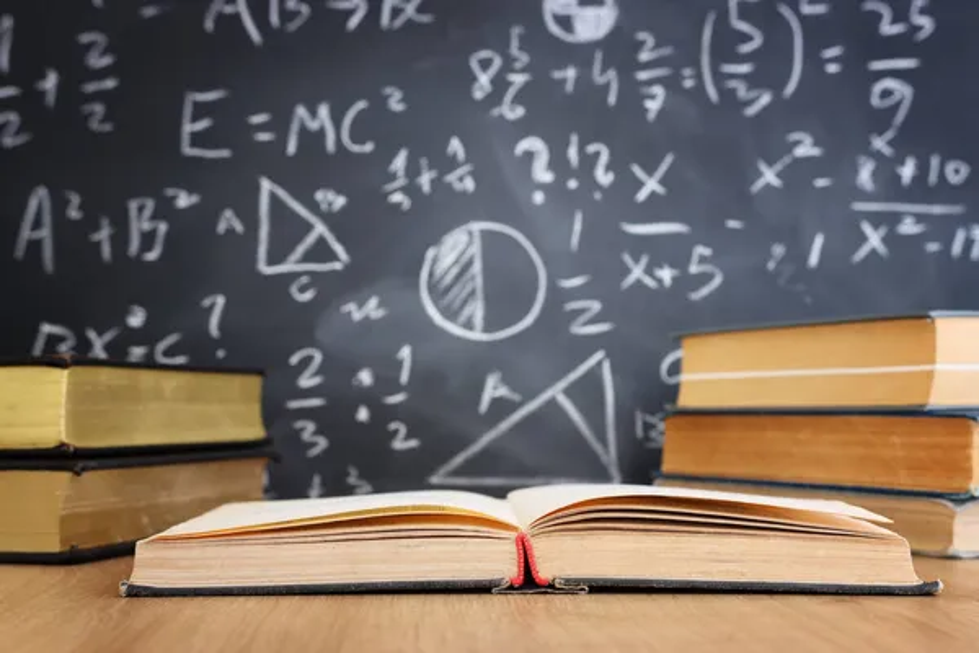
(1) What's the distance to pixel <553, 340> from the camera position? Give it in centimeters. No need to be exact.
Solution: 89
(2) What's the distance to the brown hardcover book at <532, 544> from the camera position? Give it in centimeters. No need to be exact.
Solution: 62
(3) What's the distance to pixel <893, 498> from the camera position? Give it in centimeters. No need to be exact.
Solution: 72
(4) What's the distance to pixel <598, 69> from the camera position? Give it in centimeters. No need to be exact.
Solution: 91
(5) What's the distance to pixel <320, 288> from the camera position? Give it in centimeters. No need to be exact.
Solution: 89
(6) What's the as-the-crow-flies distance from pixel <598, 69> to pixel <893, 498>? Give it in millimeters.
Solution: 308
